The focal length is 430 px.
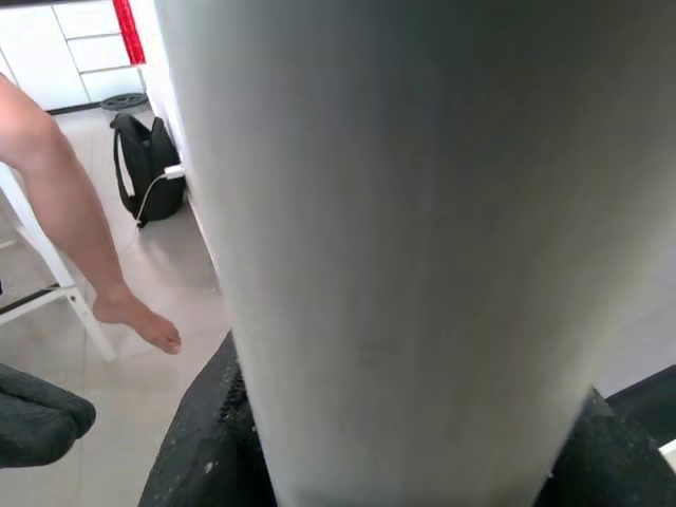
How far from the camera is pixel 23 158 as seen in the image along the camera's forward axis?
2.452 feet

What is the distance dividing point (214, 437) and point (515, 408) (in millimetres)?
42

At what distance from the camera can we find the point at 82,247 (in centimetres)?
84.6

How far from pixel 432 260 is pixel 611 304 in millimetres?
25

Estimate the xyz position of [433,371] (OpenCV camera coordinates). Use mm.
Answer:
(11, 14, 52)

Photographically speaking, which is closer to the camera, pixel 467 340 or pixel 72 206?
pixel 467 340

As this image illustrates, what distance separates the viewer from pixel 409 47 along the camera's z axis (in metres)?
0.037

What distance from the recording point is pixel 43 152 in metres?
0.753

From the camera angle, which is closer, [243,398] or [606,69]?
[606,69]

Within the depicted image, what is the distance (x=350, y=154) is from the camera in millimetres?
41

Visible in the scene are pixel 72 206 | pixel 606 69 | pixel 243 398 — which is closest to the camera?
pixel 606 69

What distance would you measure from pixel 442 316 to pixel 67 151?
91.2cm

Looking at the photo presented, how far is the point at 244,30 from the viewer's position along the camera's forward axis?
39 millimetres

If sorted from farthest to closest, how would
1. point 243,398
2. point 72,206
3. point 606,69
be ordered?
point 72,206 → point 243,398 → point 606,69

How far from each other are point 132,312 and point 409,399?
0.988 m

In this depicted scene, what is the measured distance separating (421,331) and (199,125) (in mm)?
34

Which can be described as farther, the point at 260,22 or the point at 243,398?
the point at 243,398

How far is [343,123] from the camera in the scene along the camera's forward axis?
0.132ft

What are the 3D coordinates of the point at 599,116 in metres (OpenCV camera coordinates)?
(0.024, -0.012, 0.039)

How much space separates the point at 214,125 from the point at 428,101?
22mm

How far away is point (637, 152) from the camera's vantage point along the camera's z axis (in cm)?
4.1

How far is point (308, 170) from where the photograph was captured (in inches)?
1.70

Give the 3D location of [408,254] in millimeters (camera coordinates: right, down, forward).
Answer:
(7, 0, 45)
